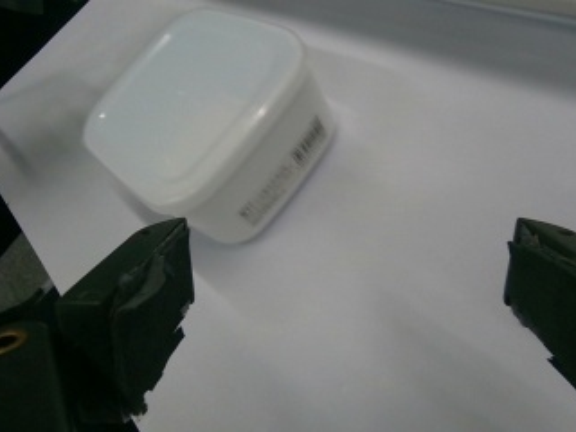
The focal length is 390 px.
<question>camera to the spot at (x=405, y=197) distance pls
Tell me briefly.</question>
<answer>The depth of the spot at (x=405, y=197) is 20.2cm.</answer>
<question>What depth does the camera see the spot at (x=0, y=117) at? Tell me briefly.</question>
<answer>From the lens, the spot at (x=0, y=117) is about 44.4cm away.</answer>
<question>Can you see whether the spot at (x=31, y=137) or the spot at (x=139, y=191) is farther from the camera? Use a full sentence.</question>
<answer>Measured from the camera, the farther of the spot at (x=31, y=137) and the spot at (x=139, y=191) is the spot at (x=31, y=137).</answer>
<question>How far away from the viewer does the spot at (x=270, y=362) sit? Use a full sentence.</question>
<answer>The distance from the camera to the spot at (x=270, y=362) is 19.6cm.</answer>
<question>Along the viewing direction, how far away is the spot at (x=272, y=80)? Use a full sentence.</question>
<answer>The range from the camera to the spot at (x=272, y=80) is 18.7cm.</answer>
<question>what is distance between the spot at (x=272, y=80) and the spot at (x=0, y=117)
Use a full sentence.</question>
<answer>The spot at (x=0, y=117) lies at a distance from the spot at (x=272, y=80) of about 40.0cm.</answer>
